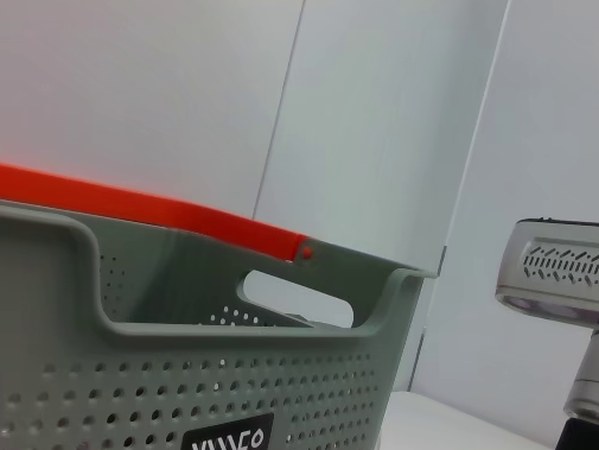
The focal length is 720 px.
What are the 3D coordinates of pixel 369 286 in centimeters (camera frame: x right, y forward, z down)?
(4.9, 50.1, 4.3)

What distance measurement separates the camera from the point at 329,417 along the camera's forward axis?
39.1 centimetres

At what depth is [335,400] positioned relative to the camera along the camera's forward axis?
39.2 centimetres

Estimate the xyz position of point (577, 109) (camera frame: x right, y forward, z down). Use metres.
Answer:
(0.342, 0.893, -0.142)

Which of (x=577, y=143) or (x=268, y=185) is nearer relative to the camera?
(x=268, y=185)

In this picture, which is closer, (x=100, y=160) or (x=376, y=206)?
(x=100, y=160)

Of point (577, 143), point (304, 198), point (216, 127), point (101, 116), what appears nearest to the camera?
point (101, 116)

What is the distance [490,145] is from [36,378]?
796 mm

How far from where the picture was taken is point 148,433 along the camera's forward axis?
291 mm

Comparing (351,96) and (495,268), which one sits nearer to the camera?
(351,96)

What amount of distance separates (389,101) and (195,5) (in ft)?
0.945

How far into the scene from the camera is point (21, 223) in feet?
0.760

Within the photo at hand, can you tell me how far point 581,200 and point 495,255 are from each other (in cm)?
12.7

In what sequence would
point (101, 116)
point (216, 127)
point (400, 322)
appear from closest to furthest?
point (400, 322)
point (101, 116)
point (216, 127)

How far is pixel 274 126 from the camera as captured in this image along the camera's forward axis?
679 millimetres

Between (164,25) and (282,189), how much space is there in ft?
0.663

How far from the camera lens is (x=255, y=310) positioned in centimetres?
56.7

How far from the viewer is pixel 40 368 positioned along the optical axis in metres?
0.251

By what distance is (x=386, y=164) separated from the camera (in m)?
0.828

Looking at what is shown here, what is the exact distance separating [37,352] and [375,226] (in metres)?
0.618

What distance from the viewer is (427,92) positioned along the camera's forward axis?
0.858 metres

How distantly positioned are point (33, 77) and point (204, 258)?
0.617 ft

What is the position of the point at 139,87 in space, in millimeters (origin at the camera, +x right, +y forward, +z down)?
(-123, 565, -106)
